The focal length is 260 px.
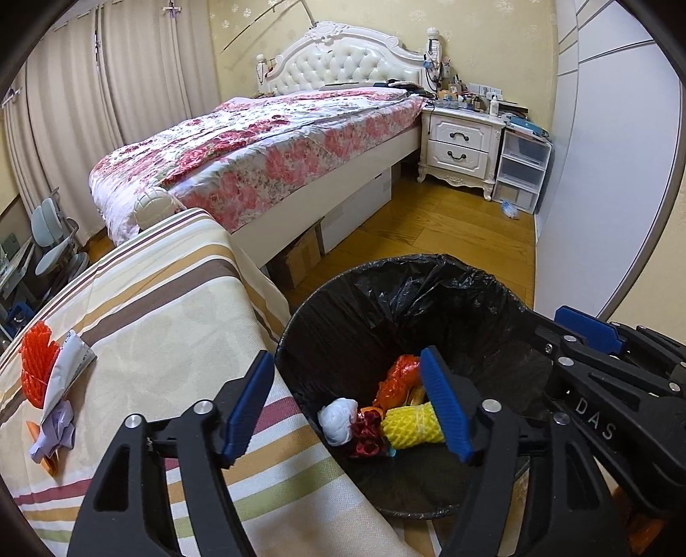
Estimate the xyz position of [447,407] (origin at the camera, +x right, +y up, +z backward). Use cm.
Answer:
(3.4, -4.1, -7.8)

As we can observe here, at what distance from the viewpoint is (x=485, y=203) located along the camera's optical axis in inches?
57.97

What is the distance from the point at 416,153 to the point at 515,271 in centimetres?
110.7

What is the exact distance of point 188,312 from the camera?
176mm

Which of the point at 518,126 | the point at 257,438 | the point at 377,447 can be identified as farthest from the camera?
the point at 518,126

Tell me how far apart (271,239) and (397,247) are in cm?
62.7

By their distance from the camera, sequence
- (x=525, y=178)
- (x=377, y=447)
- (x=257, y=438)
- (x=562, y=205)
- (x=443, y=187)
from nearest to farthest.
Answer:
(x=257, y=438) < (x=377, y=447) < (x=562, y=205) < (x=525, y=178) < (x=443, y=187)

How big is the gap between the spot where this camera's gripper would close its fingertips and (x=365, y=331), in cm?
16.8

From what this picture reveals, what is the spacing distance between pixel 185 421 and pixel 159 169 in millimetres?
732

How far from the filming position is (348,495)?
0.096 m

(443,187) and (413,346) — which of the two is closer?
(413,346)

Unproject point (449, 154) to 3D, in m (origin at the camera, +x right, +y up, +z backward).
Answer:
(0.657, 0.849, -1.424)

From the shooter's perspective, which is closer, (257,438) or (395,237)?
(257,438)

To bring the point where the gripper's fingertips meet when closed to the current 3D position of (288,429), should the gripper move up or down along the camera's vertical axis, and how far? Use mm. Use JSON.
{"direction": "down", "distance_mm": 38}

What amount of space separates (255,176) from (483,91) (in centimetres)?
177.9

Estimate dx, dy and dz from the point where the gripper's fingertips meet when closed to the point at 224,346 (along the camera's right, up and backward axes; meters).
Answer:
(-0.079, -0.003, -0.025)

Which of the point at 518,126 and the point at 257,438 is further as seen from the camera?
the point at 518,126

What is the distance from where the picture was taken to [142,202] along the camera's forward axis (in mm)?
375

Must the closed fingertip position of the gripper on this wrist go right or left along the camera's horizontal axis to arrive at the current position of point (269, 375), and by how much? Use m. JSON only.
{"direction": "left", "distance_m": 0.033}

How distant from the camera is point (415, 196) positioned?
60.75 inches

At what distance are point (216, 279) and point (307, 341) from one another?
0.109 m

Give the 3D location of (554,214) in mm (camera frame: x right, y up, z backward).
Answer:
(950, 338, -886)

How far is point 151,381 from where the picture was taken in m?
0.134

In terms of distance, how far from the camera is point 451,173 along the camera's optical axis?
59.98 inches

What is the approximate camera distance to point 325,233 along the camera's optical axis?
1.121 meters

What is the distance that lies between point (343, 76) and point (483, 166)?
137.4 cm

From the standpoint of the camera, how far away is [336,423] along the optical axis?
0.247 metres
